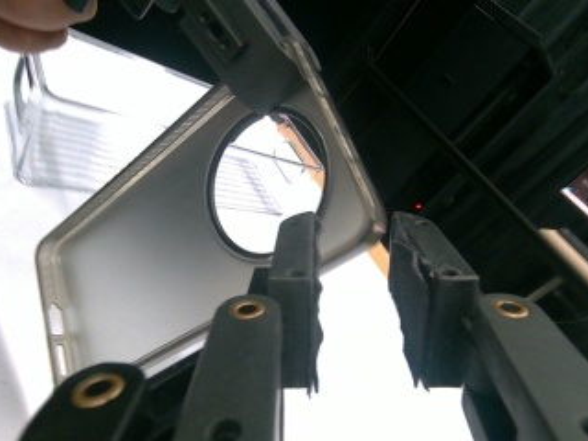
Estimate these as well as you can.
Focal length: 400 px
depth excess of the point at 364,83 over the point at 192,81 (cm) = 93
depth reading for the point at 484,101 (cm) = 143
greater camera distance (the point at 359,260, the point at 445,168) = point at 445,168
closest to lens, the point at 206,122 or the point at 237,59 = point at 237,59
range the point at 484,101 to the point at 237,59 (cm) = 153
